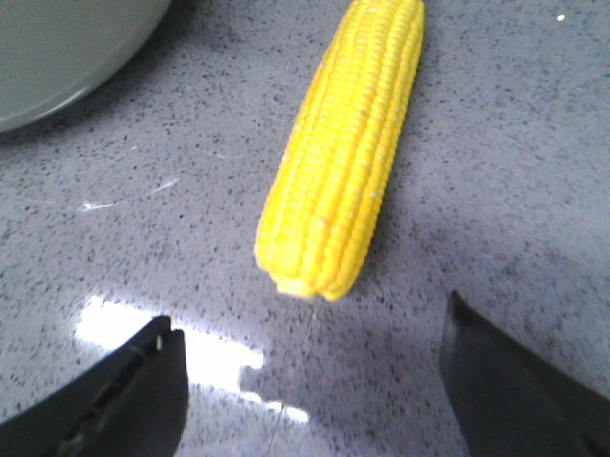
<question>For the TCP to reach the corn, what translation is needed in the TCP frame? I need it in cm. Just the number. Use signs: + is right and down and forward.</question>
<answer>(1.4, -2.6, 9.9)</answer>
